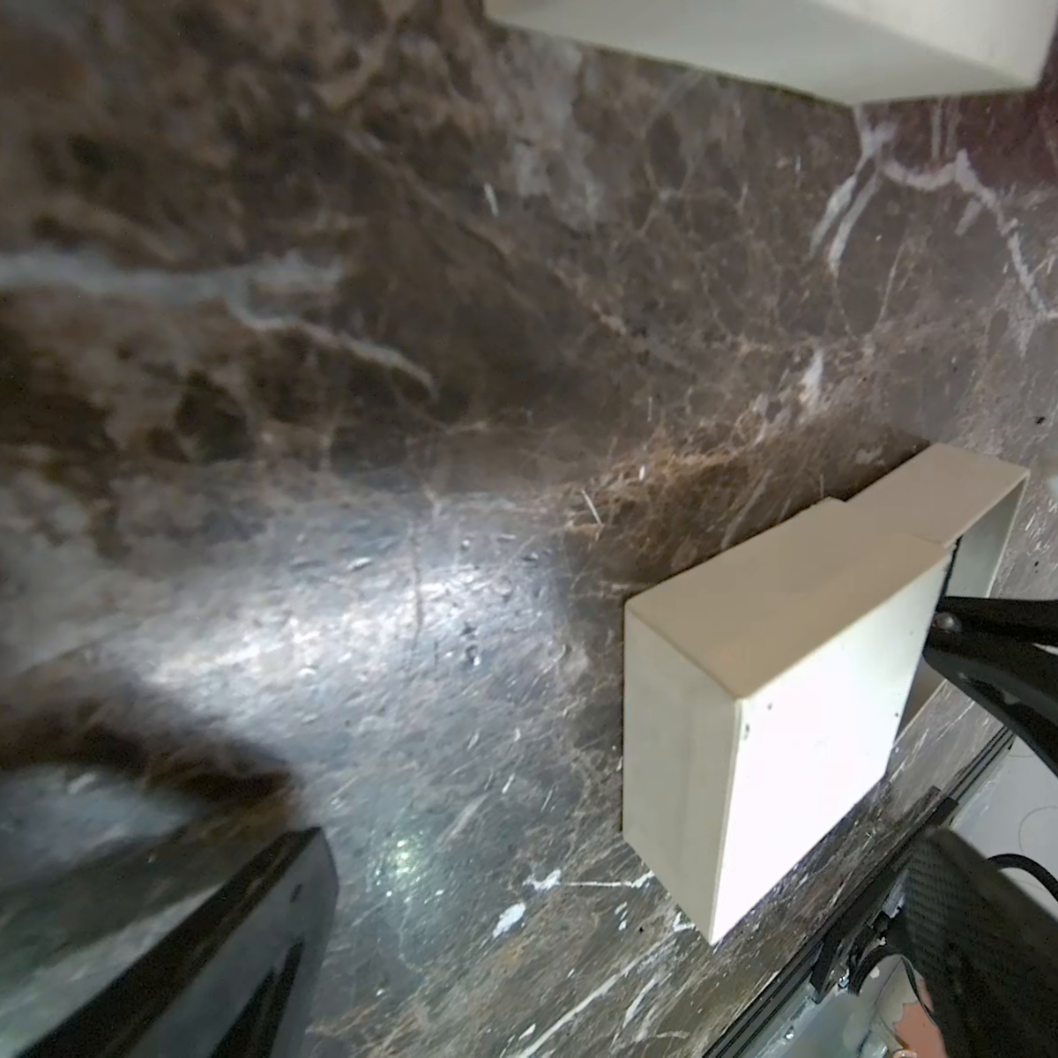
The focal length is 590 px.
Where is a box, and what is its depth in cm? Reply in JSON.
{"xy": [765, 715], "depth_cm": 11.7}
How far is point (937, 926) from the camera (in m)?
0.09
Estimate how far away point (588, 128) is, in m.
0.09
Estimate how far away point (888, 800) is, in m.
0.38
